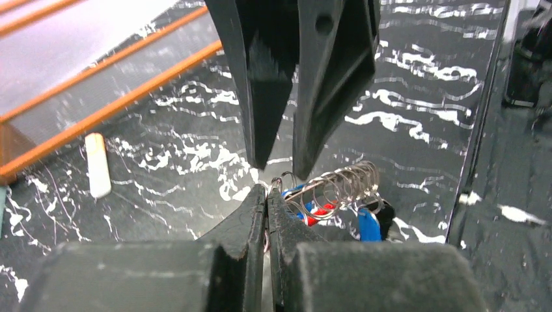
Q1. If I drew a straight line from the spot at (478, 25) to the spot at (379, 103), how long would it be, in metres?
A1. 0.211

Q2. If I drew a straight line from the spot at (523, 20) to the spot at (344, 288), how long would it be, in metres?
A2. 0.518

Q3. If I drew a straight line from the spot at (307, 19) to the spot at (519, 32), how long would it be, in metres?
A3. 0.403

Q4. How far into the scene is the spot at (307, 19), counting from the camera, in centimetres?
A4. 12.0

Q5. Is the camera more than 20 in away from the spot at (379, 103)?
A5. No

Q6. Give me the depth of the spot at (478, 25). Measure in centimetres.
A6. 39.5

